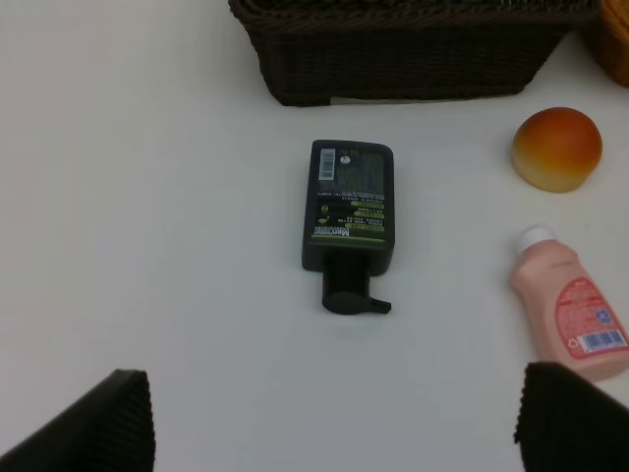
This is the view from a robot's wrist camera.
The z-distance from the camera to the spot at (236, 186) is 47.1 cm.
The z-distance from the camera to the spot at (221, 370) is 38.4 cm.
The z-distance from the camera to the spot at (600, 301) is 39.2 cm.
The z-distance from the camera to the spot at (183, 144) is 49.2 cm.
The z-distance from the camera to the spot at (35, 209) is 44.5 cm.
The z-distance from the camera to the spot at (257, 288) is 42.0 cm.
